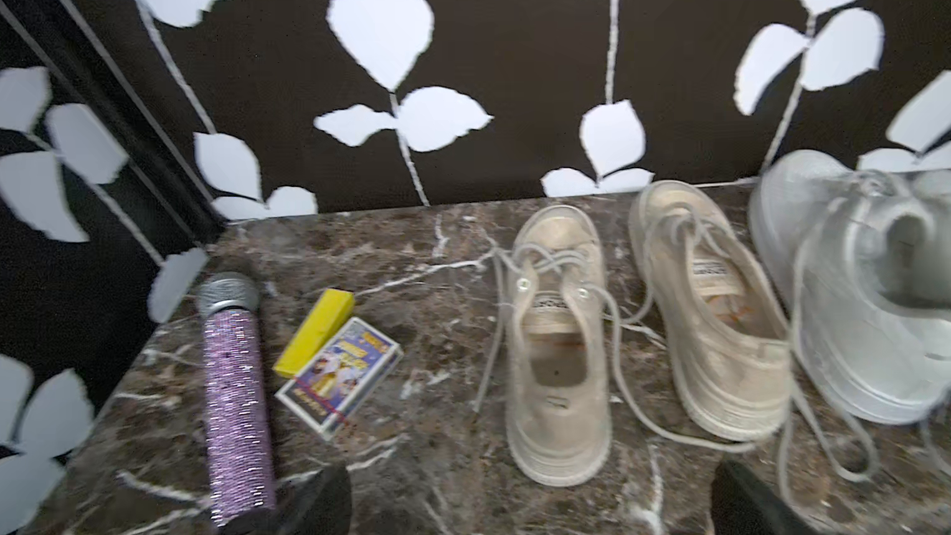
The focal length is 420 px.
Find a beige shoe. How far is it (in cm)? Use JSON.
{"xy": [743, 373], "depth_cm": 28.6}
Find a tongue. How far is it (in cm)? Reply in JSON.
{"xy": [548, 316], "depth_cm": 31.6}
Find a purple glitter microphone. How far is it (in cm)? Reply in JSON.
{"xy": [241, 492], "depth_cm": 28.9}
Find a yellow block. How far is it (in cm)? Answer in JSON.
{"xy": [329, 316], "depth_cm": 41.5}
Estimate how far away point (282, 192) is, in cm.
54.3
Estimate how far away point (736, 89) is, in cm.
45.9
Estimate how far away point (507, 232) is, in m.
0.494
